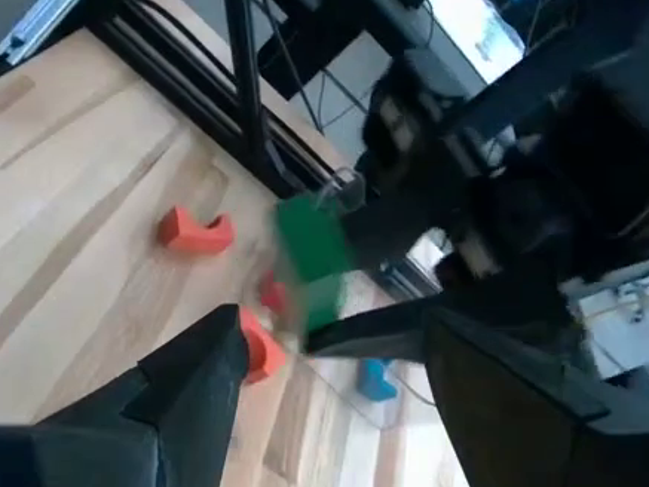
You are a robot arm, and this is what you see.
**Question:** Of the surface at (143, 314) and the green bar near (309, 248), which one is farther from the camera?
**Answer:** surface at (143, 314)

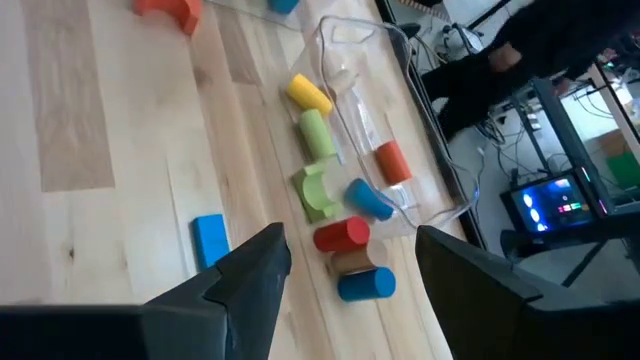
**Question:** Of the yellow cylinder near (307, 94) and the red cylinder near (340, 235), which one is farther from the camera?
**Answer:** yellow cylinder

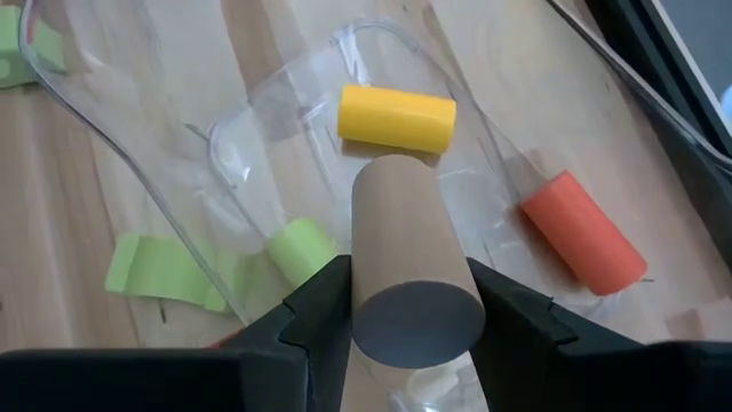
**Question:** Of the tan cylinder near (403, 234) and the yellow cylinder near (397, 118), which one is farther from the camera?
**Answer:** yellow cylinder

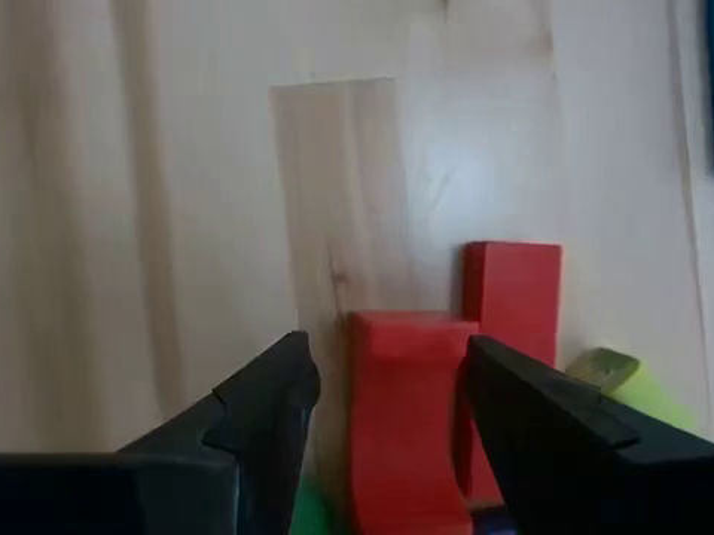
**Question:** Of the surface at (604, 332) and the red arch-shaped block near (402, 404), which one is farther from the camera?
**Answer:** surface at (604, 332)

